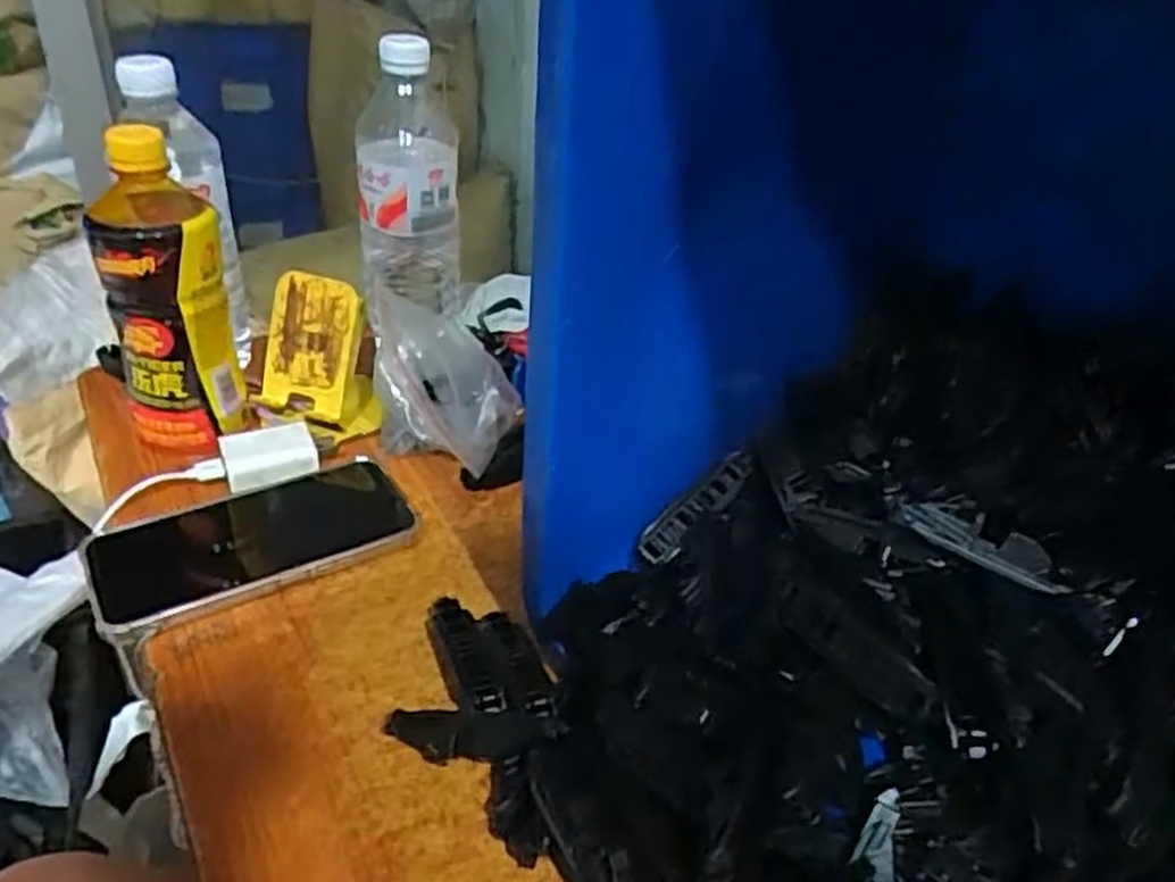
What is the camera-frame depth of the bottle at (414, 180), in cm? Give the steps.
Edges: (403, 32), (409, 300)
Actual size across the line of sight: about 18.8 cm
Size in pixels = sqrt((409 - 403)^2 + (300 - 32)^2) = 268 px
Focal length: about 890 px
Distance from the camera = focal length * actual size / size in pixels = 890 * 18.8 / 268 = 62.4 cm
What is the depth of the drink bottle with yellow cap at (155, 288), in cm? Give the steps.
Edges: (125, 124), (209, 451)
Actual size across the line of sight: about 20.1 cm
Size in pixels = sqrt((209 - 125)^2 + (451 - 124)^2) = 338 px
Distance from the camera = focal length * actual size / size in pixels = 890 * 20.1 / 338 = 52.9 cm
